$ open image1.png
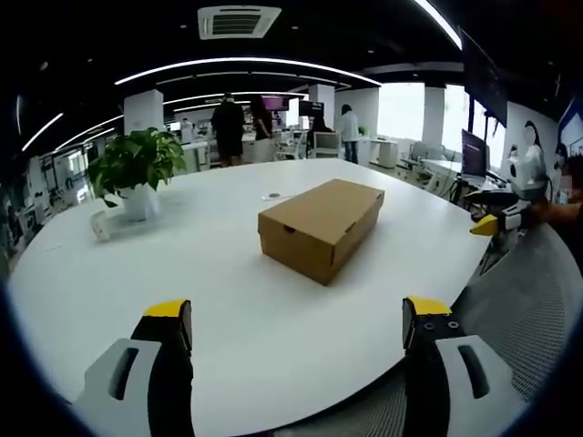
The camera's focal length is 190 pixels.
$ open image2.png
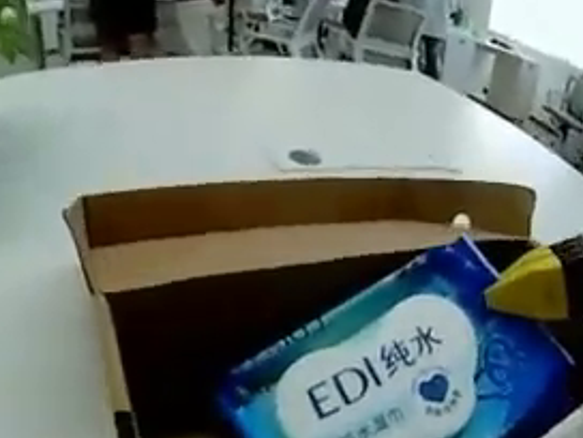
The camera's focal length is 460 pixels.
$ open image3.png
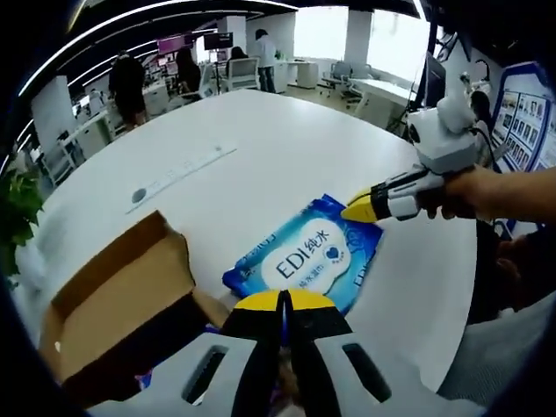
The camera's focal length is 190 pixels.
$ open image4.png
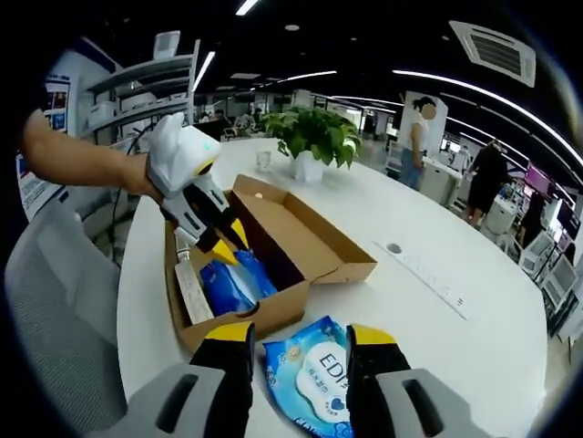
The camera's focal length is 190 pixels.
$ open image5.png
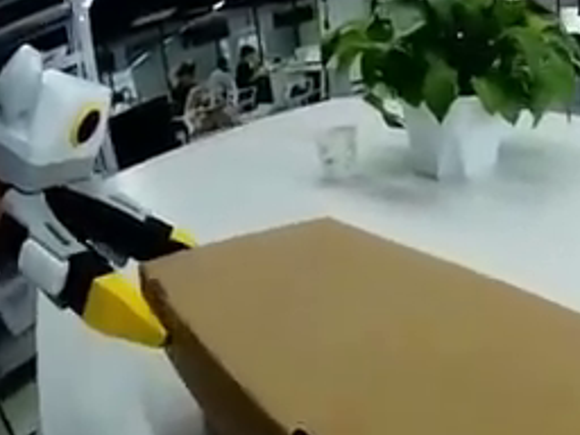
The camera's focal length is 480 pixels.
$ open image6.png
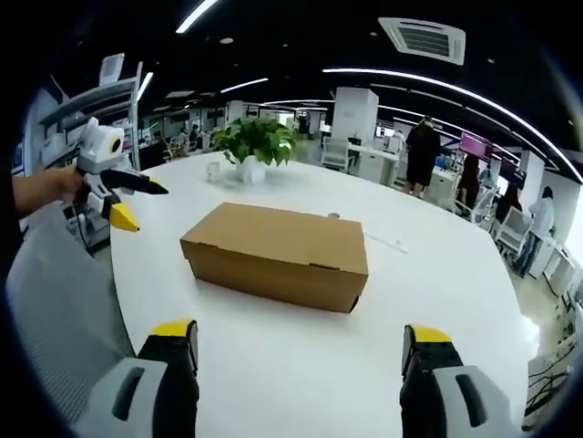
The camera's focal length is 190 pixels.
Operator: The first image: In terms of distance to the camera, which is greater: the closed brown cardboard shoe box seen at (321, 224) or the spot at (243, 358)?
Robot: the closed brown cardboard shoe box seen at (321, 224)
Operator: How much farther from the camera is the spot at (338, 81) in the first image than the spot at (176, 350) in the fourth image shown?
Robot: 519.6 cm
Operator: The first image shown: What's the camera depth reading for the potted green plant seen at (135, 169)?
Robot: 39.5 cm
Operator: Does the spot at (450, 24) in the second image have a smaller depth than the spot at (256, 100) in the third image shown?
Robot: no
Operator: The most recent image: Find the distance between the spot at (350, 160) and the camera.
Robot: 332.3 cm
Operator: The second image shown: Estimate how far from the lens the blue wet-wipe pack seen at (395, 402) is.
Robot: 19.5 cm
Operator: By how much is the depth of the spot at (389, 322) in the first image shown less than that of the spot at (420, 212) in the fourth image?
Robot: 40.8 cm
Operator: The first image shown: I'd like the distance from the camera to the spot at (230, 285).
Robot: 30.7 cm
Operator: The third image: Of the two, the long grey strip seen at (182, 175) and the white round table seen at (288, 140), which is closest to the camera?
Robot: the long grey strip
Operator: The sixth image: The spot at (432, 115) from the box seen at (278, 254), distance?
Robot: 698.5 cm
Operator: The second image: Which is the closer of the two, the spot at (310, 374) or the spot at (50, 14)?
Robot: the spot at (310, 374)
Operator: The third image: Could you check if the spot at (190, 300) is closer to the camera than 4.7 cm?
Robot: no
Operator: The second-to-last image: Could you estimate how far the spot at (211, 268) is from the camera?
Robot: 24.3 cm
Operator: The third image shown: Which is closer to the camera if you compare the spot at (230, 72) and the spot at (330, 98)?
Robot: the spot at (230, 72)
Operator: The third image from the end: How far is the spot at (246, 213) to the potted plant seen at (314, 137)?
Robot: 41.0 cm
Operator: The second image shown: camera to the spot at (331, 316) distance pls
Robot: 23.1 cm
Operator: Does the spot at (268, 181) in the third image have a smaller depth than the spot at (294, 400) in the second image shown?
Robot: no
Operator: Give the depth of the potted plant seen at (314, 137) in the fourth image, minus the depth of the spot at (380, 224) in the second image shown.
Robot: 18.6 cm
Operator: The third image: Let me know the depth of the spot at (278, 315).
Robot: 8.1 cm
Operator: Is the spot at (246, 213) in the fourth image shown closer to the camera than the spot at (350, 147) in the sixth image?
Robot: yes
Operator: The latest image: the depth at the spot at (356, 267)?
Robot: 25.0 cm
